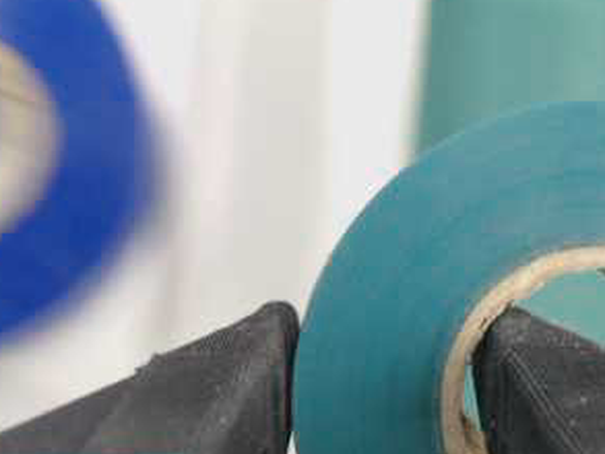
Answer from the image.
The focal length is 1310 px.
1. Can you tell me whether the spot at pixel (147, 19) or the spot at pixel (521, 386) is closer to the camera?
spot at pixel (521, 386)
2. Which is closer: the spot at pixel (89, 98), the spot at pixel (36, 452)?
spot at pixel (36, 452)
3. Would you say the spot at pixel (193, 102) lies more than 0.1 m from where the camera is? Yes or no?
yes
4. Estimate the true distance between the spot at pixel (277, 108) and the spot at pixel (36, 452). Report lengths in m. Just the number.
0.143
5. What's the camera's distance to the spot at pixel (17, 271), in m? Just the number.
0.221
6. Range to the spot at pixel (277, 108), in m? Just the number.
0.246
